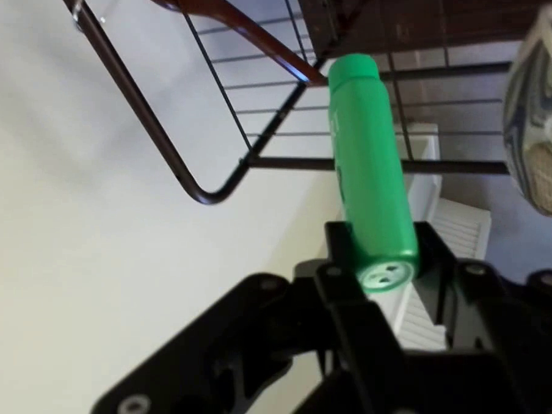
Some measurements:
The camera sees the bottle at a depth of 6 inches.
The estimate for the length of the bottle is 4 inches.
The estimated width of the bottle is 1 inch.
